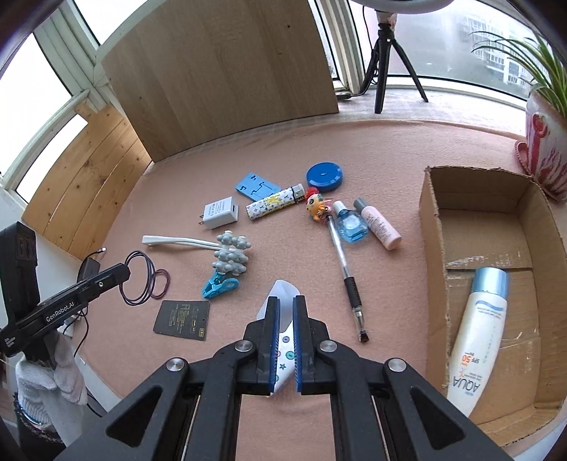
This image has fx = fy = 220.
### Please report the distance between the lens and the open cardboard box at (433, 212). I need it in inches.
Approximately 6.3 inches

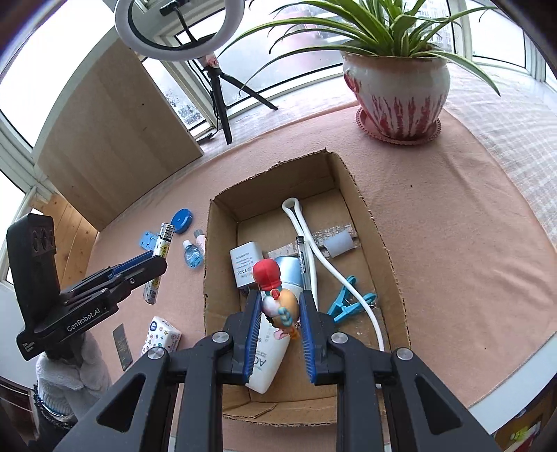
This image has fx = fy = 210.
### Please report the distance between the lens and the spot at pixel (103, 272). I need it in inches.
Approximately 6.5 inches

